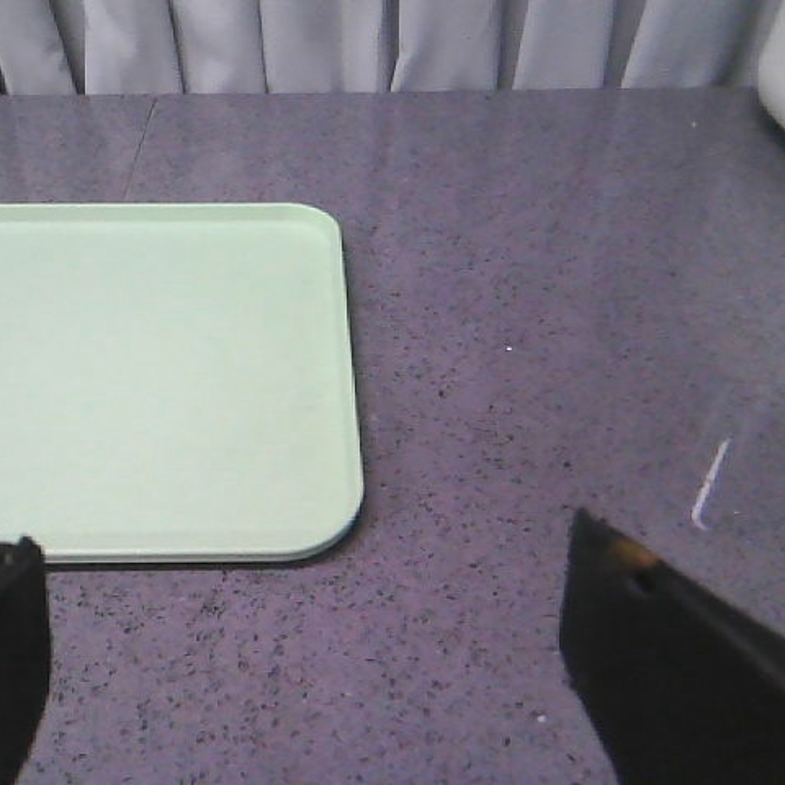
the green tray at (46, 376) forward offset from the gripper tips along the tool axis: 28 cm
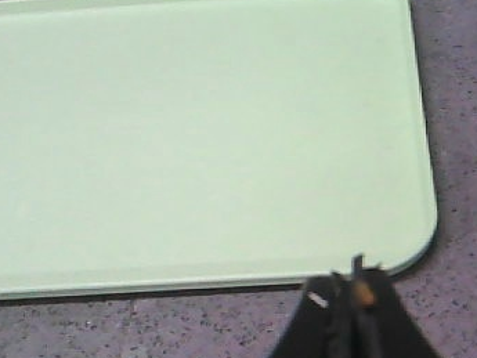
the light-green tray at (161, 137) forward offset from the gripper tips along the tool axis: 27 cm
